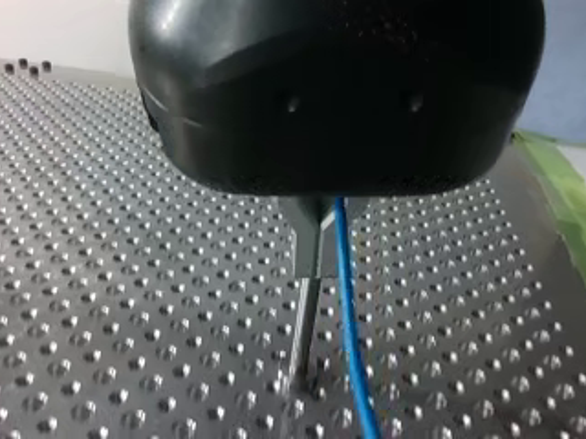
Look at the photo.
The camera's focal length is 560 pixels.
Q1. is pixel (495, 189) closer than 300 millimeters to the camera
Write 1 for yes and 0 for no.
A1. 0

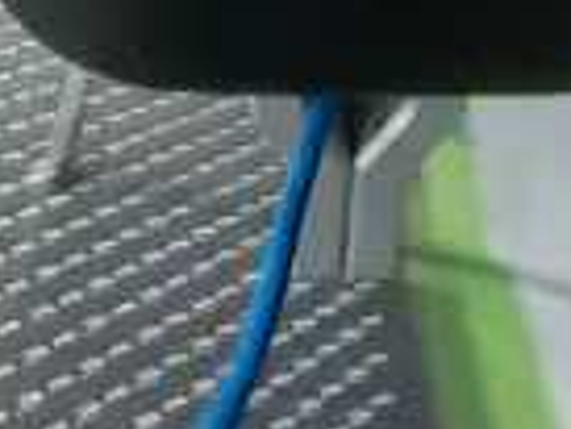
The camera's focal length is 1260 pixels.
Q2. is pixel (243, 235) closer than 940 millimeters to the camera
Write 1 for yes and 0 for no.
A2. 1

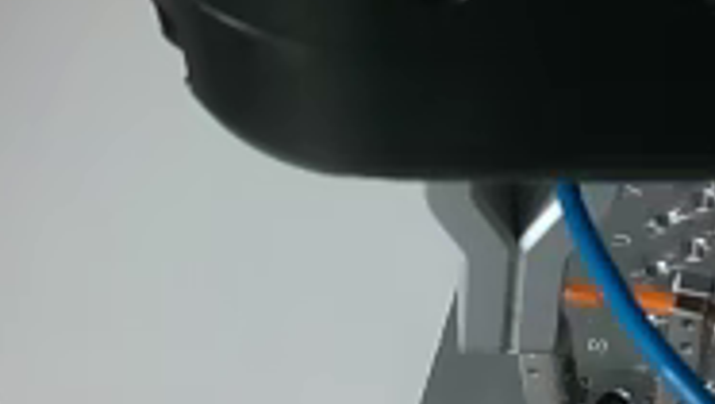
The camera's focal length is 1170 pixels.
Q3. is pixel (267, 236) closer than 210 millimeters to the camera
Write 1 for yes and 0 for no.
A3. 0

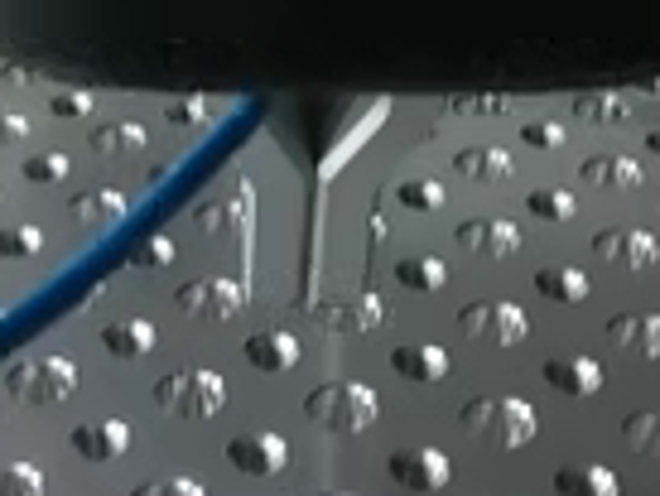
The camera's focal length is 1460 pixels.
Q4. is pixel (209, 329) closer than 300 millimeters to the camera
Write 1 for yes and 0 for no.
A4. 1

